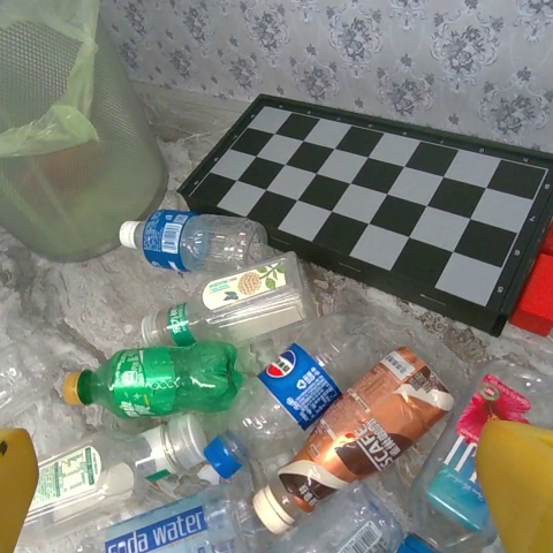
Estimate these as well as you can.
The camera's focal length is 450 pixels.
Seen from the camera, the brown-labelled bottle at pixel (x=365, y=433) lies at a depth of 12 inches.
The lateral offset of the brown-labelled bottle at pixel (x=365, y=433) from the gripper fingertips is 3 inches right.
